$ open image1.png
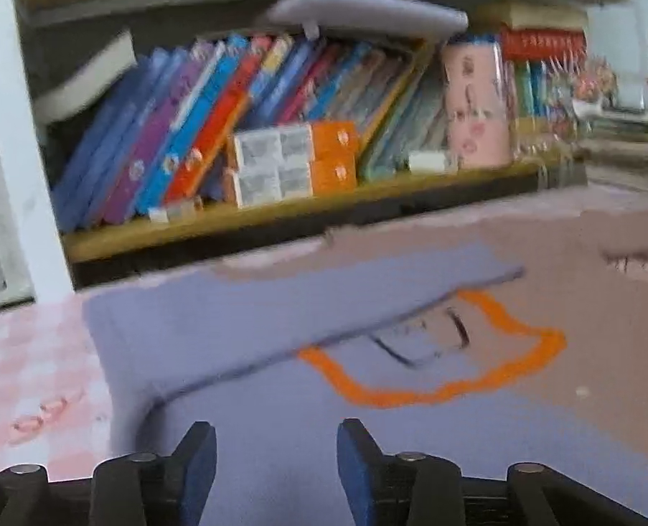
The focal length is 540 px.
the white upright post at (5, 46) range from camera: 413 millimeters
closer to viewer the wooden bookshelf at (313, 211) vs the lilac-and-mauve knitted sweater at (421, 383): The lilac-and-mauve knitted sweater
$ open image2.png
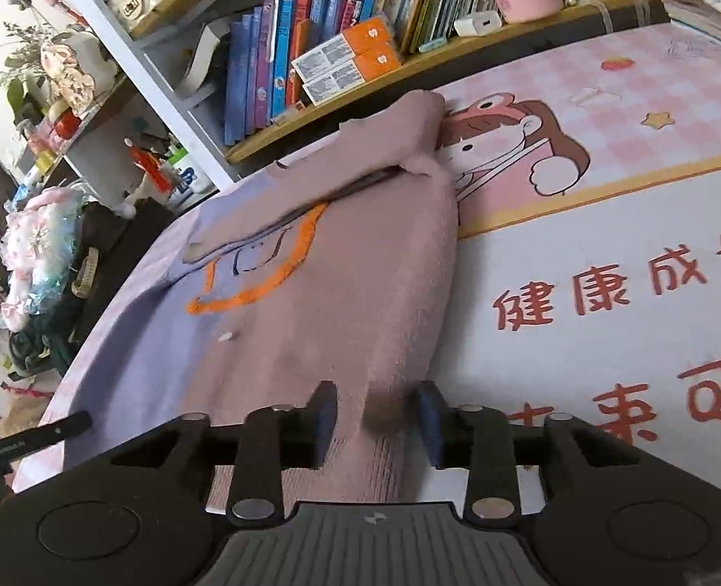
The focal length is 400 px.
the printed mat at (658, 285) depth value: 142 millimeters
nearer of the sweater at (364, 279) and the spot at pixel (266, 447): The spot at pixel (266, 447)
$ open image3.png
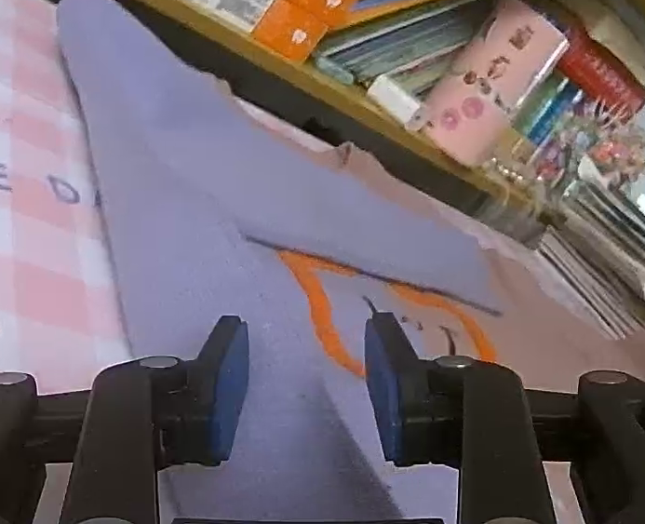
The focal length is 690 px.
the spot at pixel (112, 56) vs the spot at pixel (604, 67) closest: The spot at pixel (112, 56)
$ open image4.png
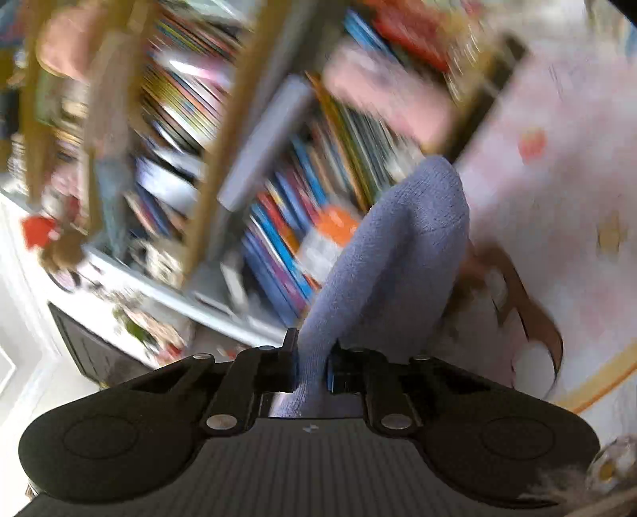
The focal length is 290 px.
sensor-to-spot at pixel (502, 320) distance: 181 millimeters
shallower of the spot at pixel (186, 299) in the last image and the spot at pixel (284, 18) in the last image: The spot at pixel (284, 18) in the last image
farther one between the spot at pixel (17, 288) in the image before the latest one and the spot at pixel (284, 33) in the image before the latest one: The spot at pixel (284, 33) in the image before the latest one
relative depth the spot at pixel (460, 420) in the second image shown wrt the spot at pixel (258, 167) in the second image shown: -584 millimeters
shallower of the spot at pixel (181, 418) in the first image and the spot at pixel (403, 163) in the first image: The spot at pixel (181, 418) in the first image
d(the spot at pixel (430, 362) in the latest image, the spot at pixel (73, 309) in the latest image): 1963 millimeters
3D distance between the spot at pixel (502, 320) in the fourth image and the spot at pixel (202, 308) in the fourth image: 597 millimeters
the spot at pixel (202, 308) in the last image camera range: 640 millimeters
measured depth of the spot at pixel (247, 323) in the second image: 261 millimeters
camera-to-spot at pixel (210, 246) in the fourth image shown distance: 691 millimeters
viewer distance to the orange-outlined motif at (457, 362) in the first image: 289 millimeters
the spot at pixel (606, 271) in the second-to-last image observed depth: 710 millimeters
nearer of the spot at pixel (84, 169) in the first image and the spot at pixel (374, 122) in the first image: The spot at pixel (84, 169) in the first image
